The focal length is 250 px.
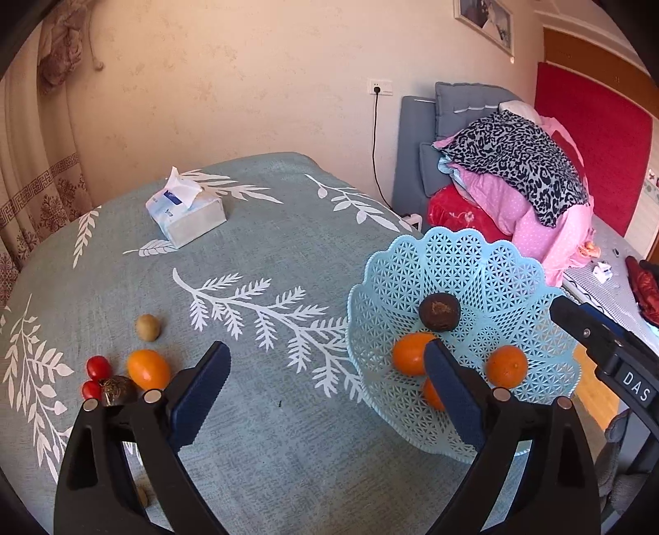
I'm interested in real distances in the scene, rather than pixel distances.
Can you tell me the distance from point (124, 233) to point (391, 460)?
1.600 ft

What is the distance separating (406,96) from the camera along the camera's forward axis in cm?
118.8

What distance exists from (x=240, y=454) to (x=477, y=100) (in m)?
1.90

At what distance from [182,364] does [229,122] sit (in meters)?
1.06

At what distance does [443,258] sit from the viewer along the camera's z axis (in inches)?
9.52

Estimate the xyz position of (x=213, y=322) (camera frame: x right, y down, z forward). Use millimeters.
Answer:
(-112, 49, 230)

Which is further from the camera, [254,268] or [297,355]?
[254,268]

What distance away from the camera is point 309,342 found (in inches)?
8.62

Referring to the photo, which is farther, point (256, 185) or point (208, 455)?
point (256, 185)

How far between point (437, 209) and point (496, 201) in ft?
1.18

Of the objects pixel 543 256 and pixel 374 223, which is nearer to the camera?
pixel 374 223

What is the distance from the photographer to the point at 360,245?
309 mm

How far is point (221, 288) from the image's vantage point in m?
0.26

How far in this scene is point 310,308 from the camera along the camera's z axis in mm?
248

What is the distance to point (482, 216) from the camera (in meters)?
1.11

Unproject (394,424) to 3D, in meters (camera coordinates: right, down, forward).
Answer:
(0.040, 0.090, 0.127)

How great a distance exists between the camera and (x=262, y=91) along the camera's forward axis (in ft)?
2.90

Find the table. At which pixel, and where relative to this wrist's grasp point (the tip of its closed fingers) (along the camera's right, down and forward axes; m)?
(264, 255), offset (-0.076, -0.055, 0.171)
